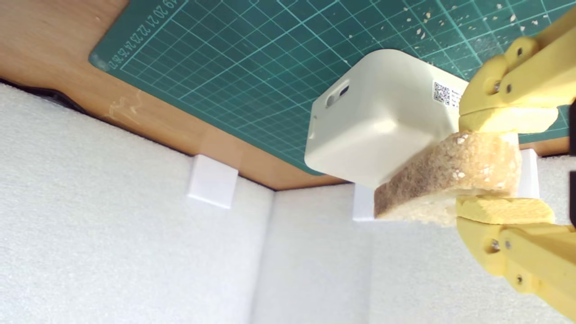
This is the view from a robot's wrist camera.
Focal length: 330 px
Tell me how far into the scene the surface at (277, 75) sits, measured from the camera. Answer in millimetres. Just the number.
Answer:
276
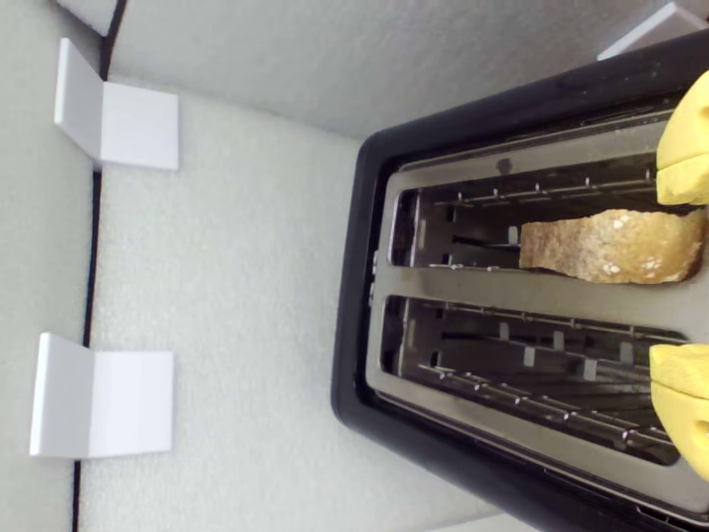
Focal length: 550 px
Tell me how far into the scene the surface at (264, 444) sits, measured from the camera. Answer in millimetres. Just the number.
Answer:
436
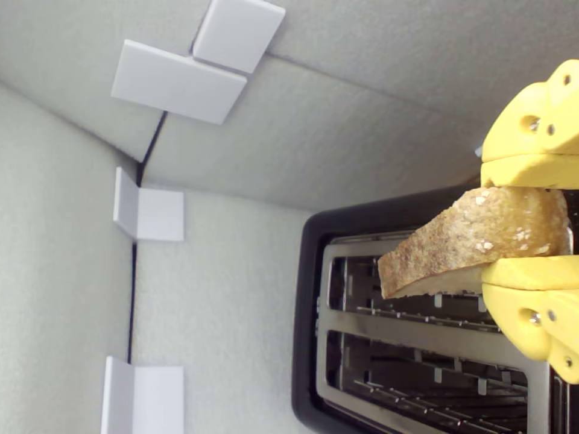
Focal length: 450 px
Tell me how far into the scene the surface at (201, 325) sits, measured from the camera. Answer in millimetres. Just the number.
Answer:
529
